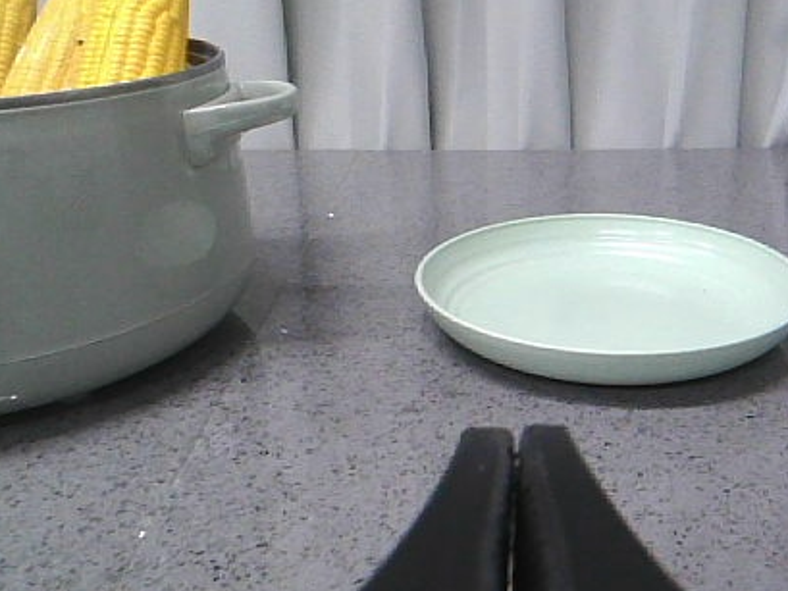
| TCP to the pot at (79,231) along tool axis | 25.6 centimeters. |
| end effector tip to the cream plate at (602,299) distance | 39.7 centimeters. |
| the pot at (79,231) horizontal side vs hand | Left. |
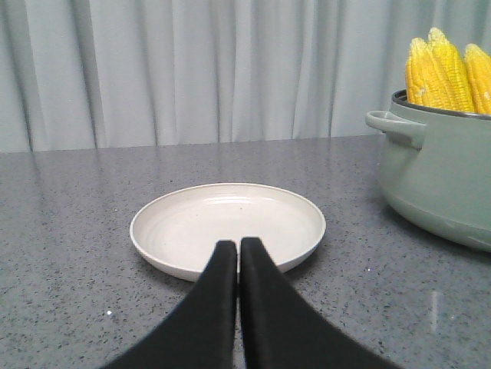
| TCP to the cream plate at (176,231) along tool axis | 26.0 centimeters. |
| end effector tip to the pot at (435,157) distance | 30.6 centimeters. |
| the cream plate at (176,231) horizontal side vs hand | Left. |
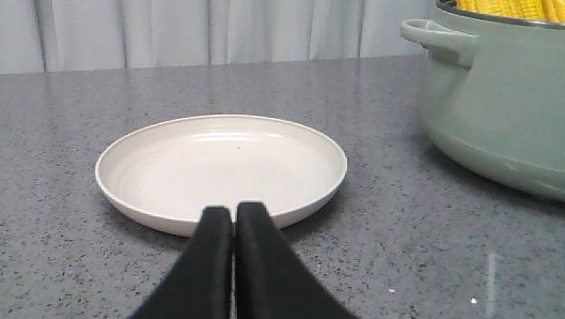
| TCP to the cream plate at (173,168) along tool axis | 30.3 centimeters. |
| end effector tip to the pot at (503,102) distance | 32.6 centimeters. |
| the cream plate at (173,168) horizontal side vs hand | Left. |
